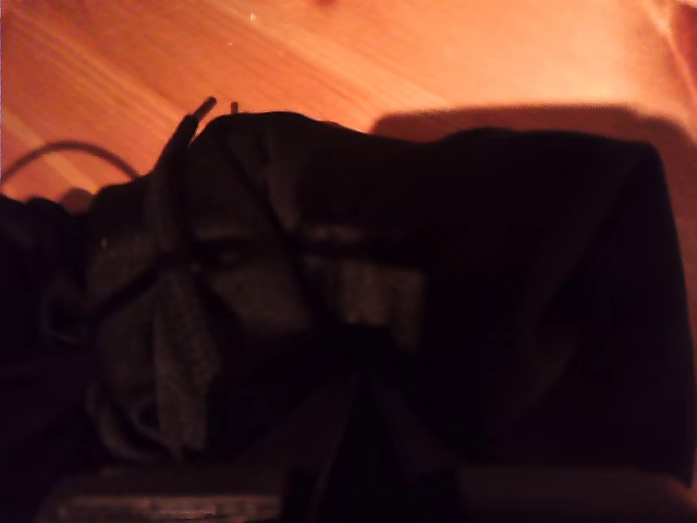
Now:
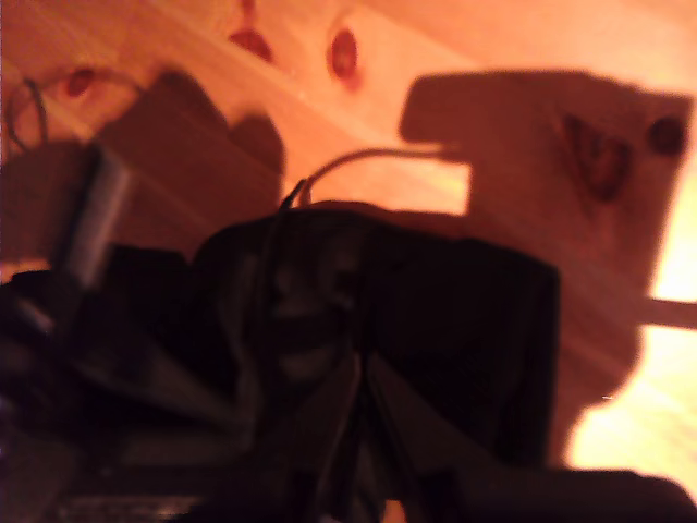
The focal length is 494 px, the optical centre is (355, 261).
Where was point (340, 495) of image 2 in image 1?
on the gripper
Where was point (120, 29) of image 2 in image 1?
out of view
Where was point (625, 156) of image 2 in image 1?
out of view
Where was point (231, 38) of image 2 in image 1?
out of view
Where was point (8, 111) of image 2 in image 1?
out of view
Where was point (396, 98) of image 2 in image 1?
out of view
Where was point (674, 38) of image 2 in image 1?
out of view
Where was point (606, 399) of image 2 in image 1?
out of view
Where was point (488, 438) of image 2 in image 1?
out of view
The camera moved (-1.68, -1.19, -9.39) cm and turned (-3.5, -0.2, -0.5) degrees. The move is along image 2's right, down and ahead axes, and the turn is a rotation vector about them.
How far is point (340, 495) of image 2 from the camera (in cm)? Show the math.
Same point in image 1: it moves with the camera, so can't triangulate
Depth by eye: about 9.5 cm
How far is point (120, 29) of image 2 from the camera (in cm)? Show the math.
Same point in image 1: out of view, so can't triangulate
Depth by eye: about 30.5 cm
